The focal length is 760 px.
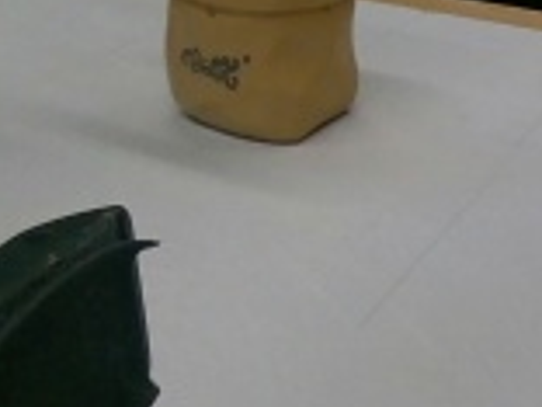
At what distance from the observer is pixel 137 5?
1.703 feet

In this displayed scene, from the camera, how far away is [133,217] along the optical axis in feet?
0.966

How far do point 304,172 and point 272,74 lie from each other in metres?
0.042

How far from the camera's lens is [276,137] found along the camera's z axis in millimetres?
332

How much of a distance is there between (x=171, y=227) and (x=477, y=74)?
0.626ft

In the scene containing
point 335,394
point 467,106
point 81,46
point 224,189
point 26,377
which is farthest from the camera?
point 81,46

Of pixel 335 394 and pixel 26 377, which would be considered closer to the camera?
pixel 26 377

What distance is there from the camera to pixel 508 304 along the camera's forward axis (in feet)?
0.752

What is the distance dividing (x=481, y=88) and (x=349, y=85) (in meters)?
0.077

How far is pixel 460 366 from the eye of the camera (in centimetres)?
20.9

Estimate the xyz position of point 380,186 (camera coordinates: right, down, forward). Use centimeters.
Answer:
(4.4, -0.7, 29.8)

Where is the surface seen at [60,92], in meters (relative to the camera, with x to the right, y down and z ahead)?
(-0.099, -0.054, 0.402)

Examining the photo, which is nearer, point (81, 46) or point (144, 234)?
point (144, 234)

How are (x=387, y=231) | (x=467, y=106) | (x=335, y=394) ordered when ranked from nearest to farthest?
1. (x=335, y=394)
2. (x=387, y=231)
3. (x=467, y=106)

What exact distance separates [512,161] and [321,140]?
0.275 ft

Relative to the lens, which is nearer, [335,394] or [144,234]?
[335,394]

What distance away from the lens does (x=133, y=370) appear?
3.52 inches

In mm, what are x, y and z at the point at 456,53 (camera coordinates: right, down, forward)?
(104, -85, 415)

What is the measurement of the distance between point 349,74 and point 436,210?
89 millimetres

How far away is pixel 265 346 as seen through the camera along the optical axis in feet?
0.744

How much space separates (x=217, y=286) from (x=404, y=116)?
14.1cm

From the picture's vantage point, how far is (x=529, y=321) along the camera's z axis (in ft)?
0.724

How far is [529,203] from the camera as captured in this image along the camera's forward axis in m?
0.278
